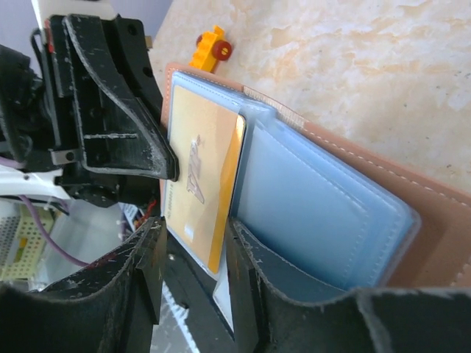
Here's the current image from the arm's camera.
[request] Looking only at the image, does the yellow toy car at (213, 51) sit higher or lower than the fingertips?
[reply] The yellow toy car at (213, 51) is higher in the image.
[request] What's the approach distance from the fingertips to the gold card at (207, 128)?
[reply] Around 1.2 in to go.
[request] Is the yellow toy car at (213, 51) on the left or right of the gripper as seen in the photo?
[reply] Pretty sure it's right.
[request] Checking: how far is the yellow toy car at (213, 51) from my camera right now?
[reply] The camera is 17.9 in from the yellow toy car at (213, 51).
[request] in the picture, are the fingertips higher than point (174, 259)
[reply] Yes.
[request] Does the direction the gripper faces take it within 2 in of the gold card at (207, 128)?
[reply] yes
